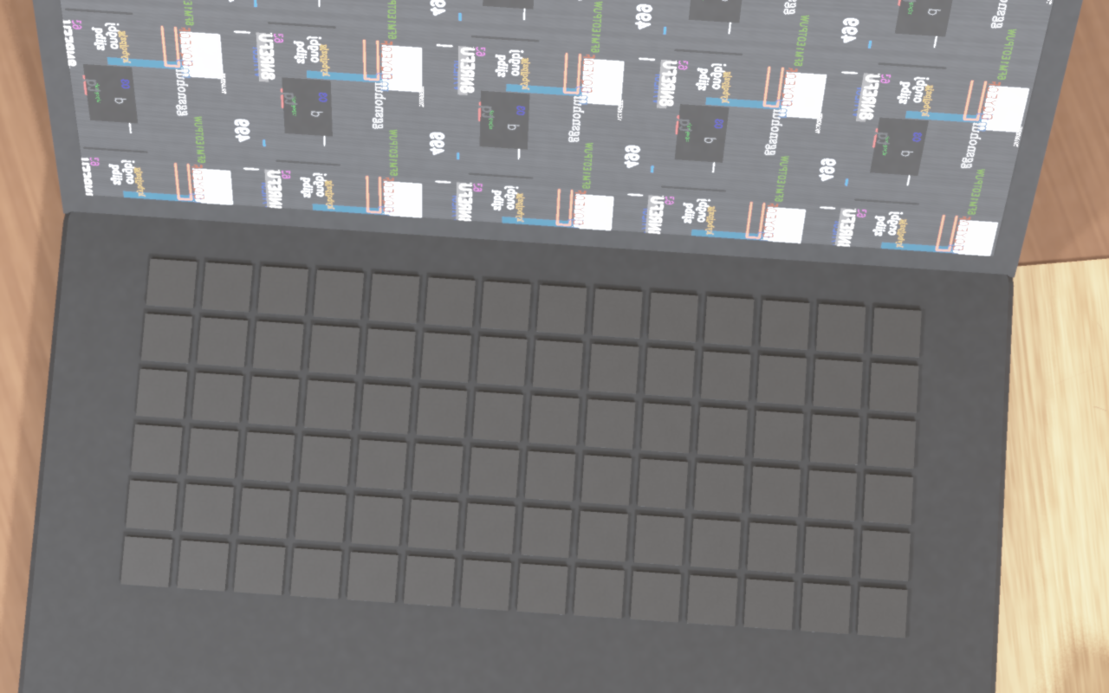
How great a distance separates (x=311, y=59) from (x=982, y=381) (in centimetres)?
25.2

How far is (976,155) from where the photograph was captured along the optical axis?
3.094 feet

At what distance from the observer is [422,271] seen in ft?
3.243

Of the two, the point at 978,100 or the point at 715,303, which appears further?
the point at 715,303

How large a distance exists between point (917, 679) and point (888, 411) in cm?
9.1

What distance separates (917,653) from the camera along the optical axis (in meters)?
0.969

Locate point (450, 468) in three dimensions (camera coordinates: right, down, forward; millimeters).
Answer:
(-35, 41, 977)

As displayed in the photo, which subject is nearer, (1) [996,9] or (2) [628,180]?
(1) [996,9]

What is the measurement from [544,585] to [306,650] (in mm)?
82

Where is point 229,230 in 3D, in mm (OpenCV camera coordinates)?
(-111, -40, 991)

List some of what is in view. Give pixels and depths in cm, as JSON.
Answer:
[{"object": "laptop", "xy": [533, 343], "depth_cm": 98.5}]

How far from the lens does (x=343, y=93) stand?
0.938 m

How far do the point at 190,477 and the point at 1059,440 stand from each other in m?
0.296

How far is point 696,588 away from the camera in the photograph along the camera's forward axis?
38.24 inches

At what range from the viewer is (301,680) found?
3.174ft

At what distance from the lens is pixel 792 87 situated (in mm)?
923

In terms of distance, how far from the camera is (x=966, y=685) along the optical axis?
96.7 centimetres
